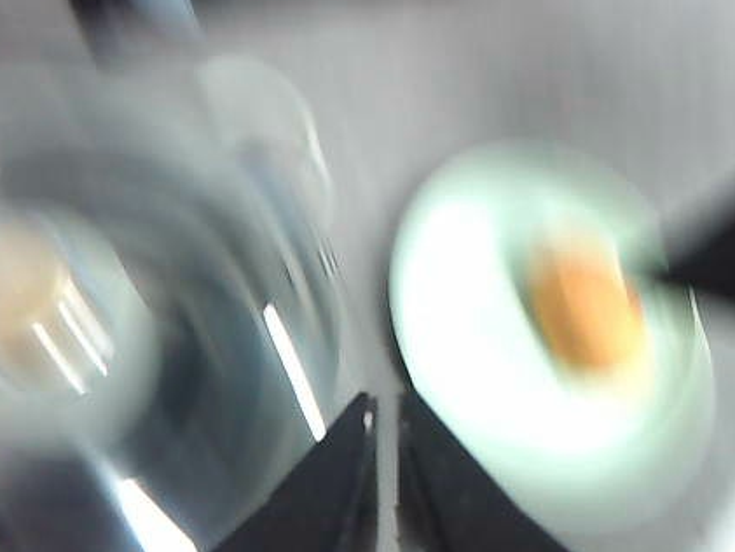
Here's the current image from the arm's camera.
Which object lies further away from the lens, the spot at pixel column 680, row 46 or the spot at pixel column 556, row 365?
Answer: The spot at pixel column 680, row 46.
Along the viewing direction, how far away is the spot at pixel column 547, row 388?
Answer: About 51.6 cm.
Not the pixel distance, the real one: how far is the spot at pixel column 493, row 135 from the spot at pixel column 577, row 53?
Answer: About 11.1 cm.
